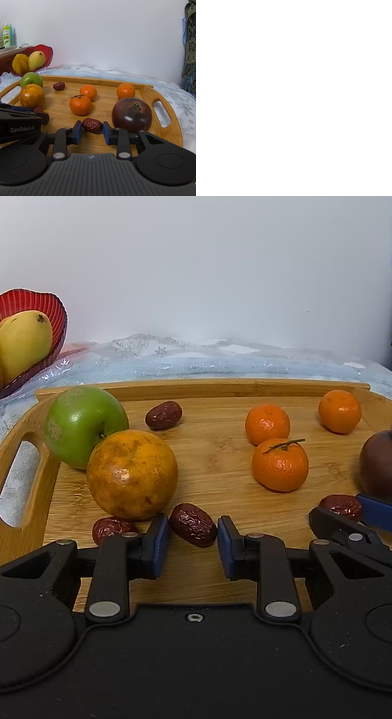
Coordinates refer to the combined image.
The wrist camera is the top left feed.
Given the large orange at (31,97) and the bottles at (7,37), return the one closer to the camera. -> the large orange
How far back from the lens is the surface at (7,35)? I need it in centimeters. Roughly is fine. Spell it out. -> forty-four centimetres
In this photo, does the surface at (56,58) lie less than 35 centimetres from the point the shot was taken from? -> no
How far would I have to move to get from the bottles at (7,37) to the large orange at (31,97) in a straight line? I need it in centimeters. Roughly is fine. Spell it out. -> sixty-three centimetres
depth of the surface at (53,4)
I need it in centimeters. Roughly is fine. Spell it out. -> forty-five centimetres
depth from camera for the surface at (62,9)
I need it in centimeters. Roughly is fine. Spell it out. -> forty-six centimetres
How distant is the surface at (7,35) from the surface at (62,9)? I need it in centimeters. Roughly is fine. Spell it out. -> thirty-eight centimetres
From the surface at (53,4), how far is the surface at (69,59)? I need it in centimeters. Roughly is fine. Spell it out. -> thirty-eight centimetres
